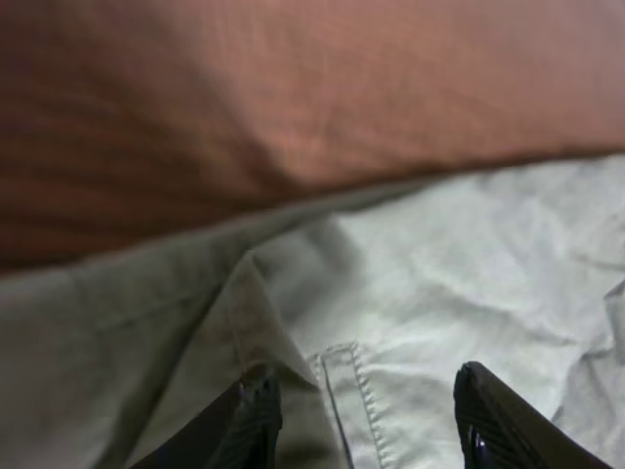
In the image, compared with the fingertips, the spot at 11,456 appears lower.
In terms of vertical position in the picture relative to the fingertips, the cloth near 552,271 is further up.
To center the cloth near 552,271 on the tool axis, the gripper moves 10.5 centimetres to the right and 5.2 centimetres down.
